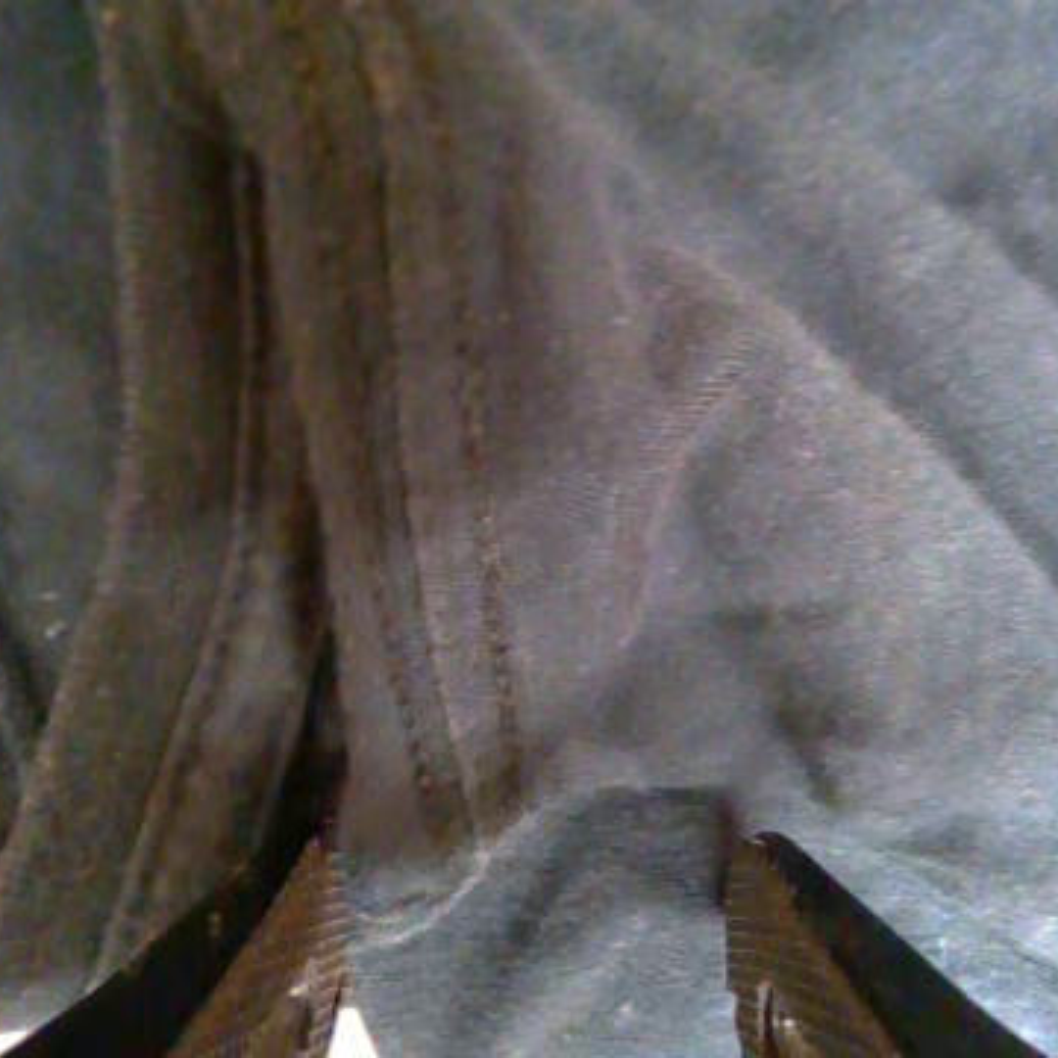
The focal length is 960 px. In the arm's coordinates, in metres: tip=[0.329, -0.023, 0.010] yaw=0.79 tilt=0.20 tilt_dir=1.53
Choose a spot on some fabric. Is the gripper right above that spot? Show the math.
Fabric: at (800, 383)
Going straight down, the gripper lands at: (530, 836)
Error right in the picture ≈ 0.025 m
Error up in the picture ≈ 0.047 m
Picture right, in the arm's axes = (cos(yaw), sin(yaw)) = (cos(0.79), sin(0.79)) = (0.704, 0.710)
Picture up, in the arm's axes = (-sin(yaw), cos(yaw)) = (-0.710, 0.704)
Move = error right × picture right + error up × picture up = 0.025 × (0.704, 0.710) + 0.047 × (-0.710, 0.704) = (-0.016, 0.051) m
New position = tip + move = (0.329, -0.023) + (-0.016, 0.051) = (0.313, 0.028) m
Distance to move = √((-0.016)² + 0.051²) = 0.053 m
Lined up (within 0.02 m)? 0.053 ≥ 0.02, so no
